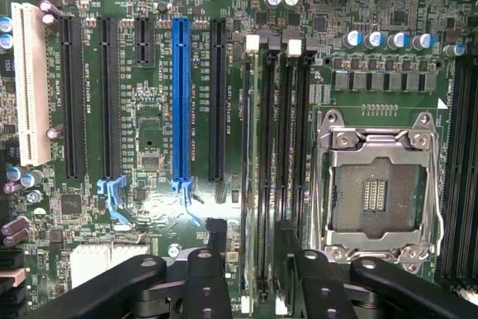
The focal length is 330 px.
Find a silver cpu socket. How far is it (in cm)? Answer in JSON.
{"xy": [376, 183], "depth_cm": 19.6}
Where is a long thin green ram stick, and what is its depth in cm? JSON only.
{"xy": [248, 175], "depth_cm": 19.5}
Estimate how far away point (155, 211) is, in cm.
19.6
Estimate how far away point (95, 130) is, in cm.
19.0
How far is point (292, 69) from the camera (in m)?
0.185
